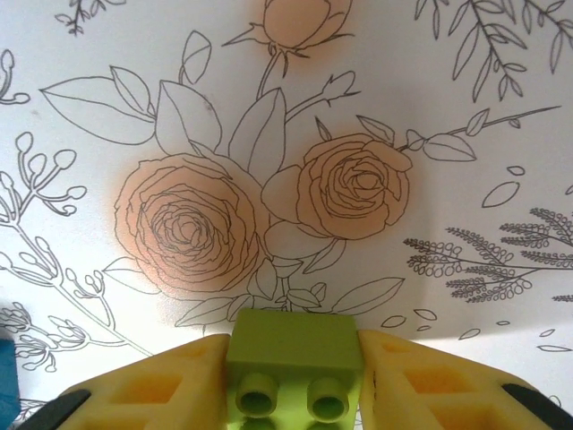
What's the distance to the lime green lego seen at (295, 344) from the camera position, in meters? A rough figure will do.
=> 0.09
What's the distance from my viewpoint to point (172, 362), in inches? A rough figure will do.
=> 3
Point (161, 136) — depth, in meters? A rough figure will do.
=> 0.08
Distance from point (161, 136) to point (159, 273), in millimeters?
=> 37
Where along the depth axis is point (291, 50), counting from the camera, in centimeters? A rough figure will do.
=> 7
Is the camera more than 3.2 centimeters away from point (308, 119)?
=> yes
